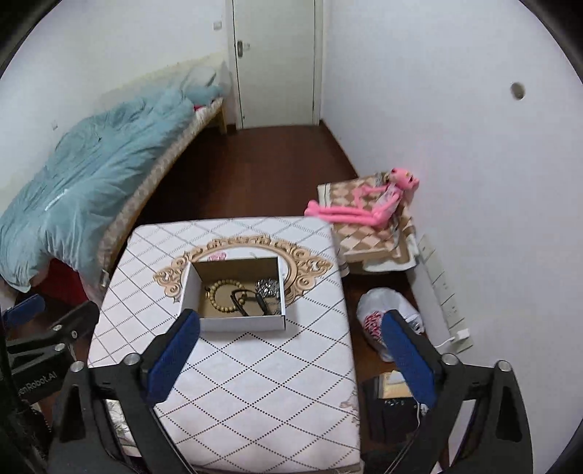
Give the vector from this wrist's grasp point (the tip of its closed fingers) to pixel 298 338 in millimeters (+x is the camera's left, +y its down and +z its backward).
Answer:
(-14, 127, -254)

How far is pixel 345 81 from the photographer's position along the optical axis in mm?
1303

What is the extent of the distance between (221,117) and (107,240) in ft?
6.47

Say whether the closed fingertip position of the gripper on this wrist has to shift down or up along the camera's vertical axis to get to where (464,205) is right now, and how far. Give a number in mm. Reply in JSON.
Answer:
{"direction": "up", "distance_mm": 160}

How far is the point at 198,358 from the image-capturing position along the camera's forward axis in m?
0.35

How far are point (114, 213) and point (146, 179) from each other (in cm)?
25.4

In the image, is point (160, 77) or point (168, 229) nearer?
point (168, 229)

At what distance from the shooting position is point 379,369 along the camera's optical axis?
70.4 cm

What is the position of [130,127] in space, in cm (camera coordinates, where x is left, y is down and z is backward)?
(115.4, -87.3, -114.4)

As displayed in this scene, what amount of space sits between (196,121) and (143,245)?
116.0cm

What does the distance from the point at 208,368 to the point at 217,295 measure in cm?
15.2

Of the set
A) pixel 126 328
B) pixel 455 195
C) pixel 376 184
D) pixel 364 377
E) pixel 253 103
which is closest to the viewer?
pixel 126 328

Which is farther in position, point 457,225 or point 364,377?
point 364,377

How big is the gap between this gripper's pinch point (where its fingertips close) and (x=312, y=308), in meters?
0.31

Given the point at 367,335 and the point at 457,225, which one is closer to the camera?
the point at 457,225

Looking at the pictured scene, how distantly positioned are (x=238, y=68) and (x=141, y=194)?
1.86 meters

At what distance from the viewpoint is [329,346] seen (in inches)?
14.62

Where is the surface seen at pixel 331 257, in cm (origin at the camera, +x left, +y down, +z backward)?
(-9.2, 2.1, -50.4)

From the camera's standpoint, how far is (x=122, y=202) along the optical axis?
25.12 inches

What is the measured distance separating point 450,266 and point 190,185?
164.2cm

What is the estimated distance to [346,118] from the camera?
4.791 feet

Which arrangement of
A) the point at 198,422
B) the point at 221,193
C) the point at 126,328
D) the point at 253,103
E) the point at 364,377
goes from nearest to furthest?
1. the point at 198,422
2. the point at 126,328
3. the point at 364,377
4. the point at 221,193
5. the point at 253,103

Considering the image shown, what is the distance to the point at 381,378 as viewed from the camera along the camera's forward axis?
25.18 inches

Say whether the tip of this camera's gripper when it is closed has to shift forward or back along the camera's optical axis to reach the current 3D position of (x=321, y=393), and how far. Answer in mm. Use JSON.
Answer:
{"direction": "forward", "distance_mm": 186}

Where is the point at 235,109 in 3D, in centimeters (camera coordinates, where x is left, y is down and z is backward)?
(59.9, -151.2, -206.7)

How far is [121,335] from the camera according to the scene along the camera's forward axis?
360 mm

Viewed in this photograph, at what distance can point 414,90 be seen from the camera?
0.61 meters
